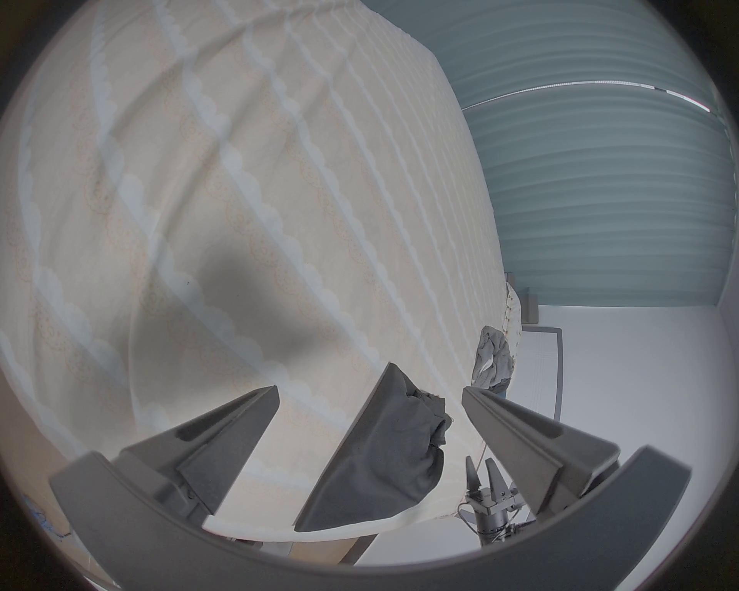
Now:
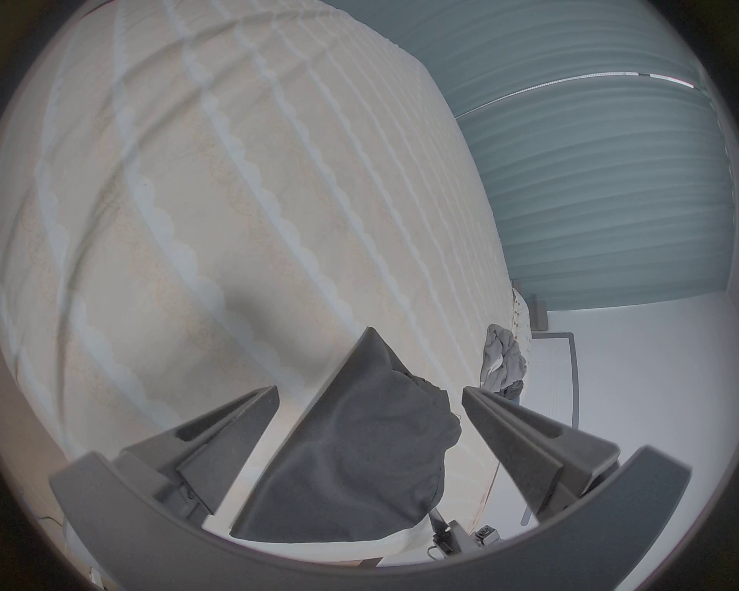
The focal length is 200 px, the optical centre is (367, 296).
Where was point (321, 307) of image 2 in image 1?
[356, 358]
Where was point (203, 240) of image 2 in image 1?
[263, 329]
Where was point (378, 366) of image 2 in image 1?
[397, 395]
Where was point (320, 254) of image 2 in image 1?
[355, 314]
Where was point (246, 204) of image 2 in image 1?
[293, 284]
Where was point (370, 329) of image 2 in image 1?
[390, 364]
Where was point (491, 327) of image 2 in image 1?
[484, 329]
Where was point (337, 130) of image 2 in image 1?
[363, 172]
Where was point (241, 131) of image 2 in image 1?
[274, 197]
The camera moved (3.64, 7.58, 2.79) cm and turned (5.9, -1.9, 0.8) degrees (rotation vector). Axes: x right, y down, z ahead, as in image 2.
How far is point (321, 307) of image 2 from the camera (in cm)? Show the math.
In image 1: (356, 358)
Lens distortion: small
With the camera's turn undone = (356, 358) rotated by (-5.9, 1.9, -0.8) degrees = (363, 381)
Shift in y = 381 - 307 = 74 px
Pixels from centre = 381 - 296 = 85 px
Depth = (focal length * move down - pixels from centre * move ahead) / shift = (200 * 7.58 - 85 * 2.79) / 74 = (1516 - 237.15) / 74 = 1278.85 / 74 = 17.3 cm
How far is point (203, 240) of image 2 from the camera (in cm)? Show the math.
In image 1: (263, 329)
Lens distortion: too large to triangulate
Depth ≈ 10.6 cm
